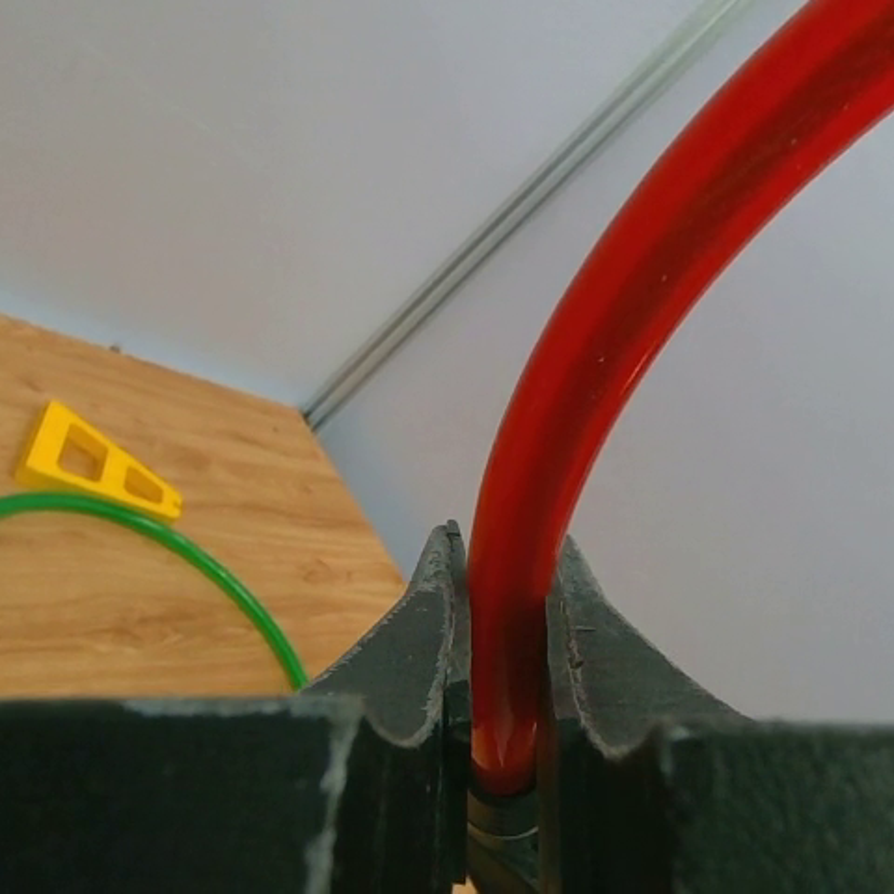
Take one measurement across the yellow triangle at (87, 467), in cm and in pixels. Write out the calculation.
True span ≈ 12.4 cm
Endpoints: (29, 438), (179, 513)
Span in pixels = √((179 − 29)² + (513 − 438)²) = 168 px
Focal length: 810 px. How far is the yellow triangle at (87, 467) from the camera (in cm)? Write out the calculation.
Depth = focal length × true span ÷ span in pixels = 810 × 12.4 ÷ 168 = 59.8 cm
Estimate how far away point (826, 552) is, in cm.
79.8
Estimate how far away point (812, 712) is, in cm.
77.9
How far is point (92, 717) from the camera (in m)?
0.034
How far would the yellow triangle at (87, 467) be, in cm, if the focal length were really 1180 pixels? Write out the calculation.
Depth = focal length × true span ÷ span in pixels = 1180 × 12.4 ÷ 168 = 87.1 cm
